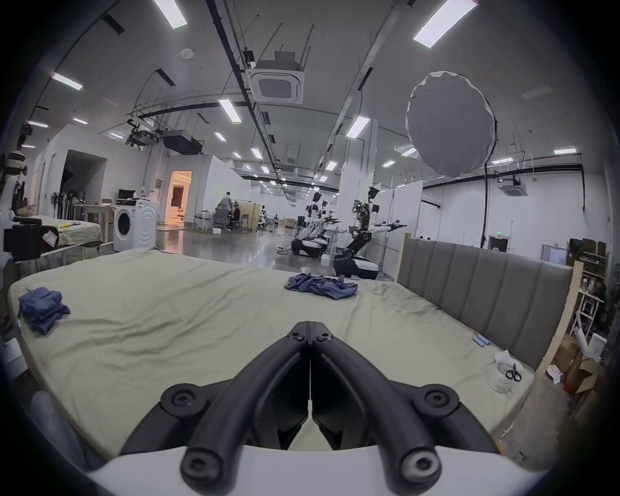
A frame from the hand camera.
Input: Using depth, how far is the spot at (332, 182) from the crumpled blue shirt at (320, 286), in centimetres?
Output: about 739.8 cm
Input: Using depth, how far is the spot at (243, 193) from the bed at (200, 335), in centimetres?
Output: about 752.5 cm
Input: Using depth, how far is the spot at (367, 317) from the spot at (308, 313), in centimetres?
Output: about 23.2 cm
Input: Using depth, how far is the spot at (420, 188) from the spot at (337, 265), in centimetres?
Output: about 179.7 cm
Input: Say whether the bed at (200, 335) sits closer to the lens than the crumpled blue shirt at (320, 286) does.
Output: yes
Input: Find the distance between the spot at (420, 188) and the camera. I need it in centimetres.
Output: about 243.4 cm
